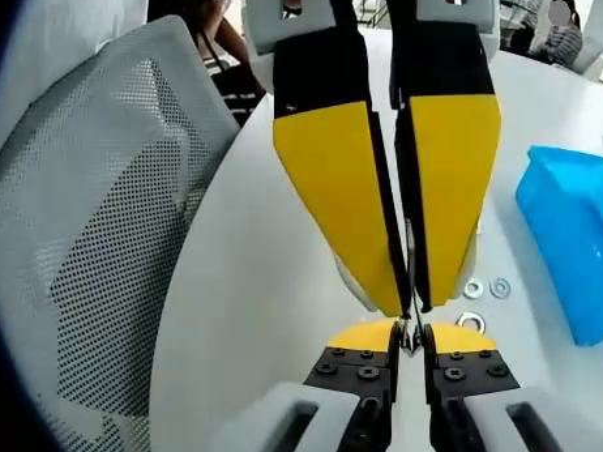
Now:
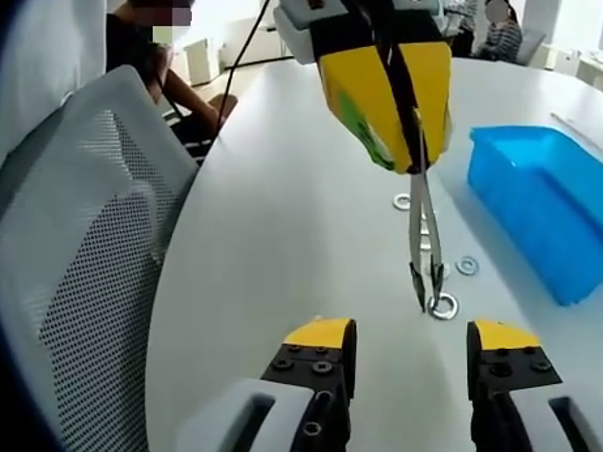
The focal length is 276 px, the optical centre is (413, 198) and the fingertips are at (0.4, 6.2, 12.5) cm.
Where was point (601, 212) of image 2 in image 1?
out of view
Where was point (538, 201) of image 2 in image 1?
[578, 233]
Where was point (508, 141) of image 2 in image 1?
[561, 164]
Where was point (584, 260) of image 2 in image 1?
out of view
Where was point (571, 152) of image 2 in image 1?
out of view
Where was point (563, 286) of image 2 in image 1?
[583, 327]
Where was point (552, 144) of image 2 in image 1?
out of view
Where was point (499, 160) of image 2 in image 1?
[550, 181]
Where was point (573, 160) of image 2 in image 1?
out of view
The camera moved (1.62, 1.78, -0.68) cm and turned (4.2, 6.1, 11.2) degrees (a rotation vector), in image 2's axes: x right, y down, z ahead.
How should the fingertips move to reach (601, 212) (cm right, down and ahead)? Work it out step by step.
Same point in image 1: out of view, so can't triangulate
Depth by eye: about 22.3 cm
Right of the camera: about 18.1 cm
Down from the camera: about 1.4 cm
From the fingertips = (right, down, depth) - fingertips = (18.1, 1.4, 22.3) - (0.4, 6.2, 12.5) = (17.7, -4.8, 9.8) cm
Between the fingers? no
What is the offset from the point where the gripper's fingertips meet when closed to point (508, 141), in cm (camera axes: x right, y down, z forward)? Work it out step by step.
Same point in image 1: (561, 164)
Lens distortion: too large to triangulate
Depth by eye: about 25.5 cm
Right of the camera: about 9.2 cm
Down from the camera: about -5.5 cm
From the fingertips = (right, down, depth) - fingertips = (9.2, -5.5, 25.5) - (0.4, 6.2, 12.5) = (8.8, -11.7, 13.0) cm
Between the fingers? no
